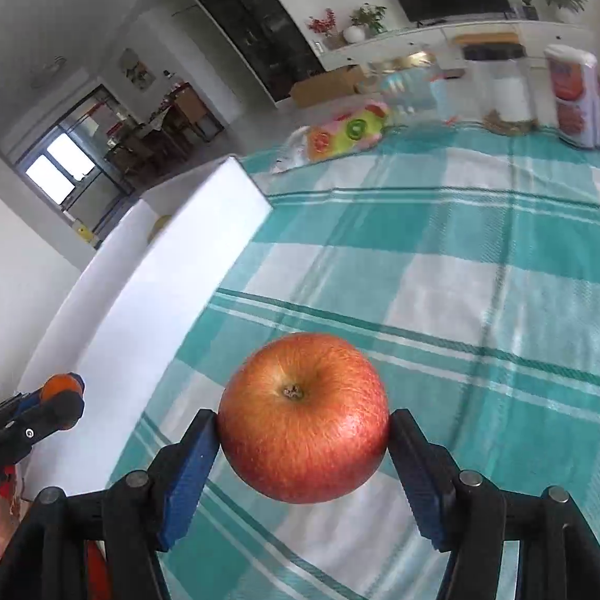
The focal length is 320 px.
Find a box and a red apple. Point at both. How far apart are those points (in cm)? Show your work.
Box: at (338, 82), depth ~ 202.6 cm
Red apple: at (303, 416), depth ~ 9.5 cm
Difference across the image ~ 208.2 cm
Depth difference = 202.6 - 9.5 = 193.1 cm
Distance = sqrt(difference across the image**2 + depth difference**2) = sqrt(208.2**2 + 193.1**2) = 284.0 cm
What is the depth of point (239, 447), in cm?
9.8
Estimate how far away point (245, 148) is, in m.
2.541
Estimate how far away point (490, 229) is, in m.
0.233
